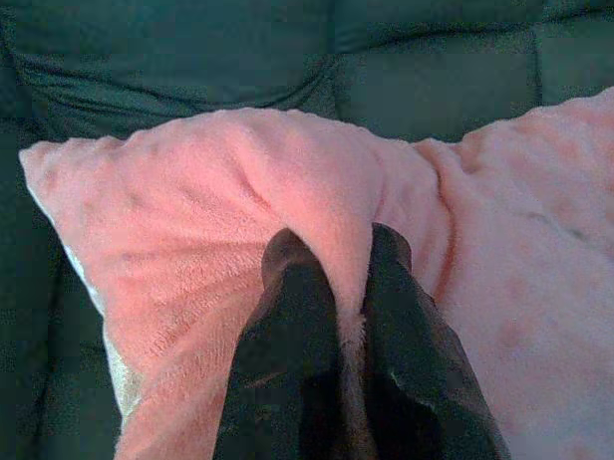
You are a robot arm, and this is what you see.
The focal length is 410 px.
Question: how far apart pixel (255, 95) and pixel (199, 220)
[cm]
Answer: about 59.0 cm

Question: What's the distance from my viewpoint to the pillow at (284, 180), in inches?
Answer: about 3.9 in

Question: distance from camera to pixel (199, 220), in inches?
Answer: about 4.7 in

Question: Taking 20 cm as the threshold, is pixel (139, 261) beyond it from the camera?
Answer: no

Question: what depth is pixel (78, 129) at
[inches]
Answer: about 22.9 in

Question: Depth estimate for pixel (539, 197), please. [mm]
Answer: about 156 mm

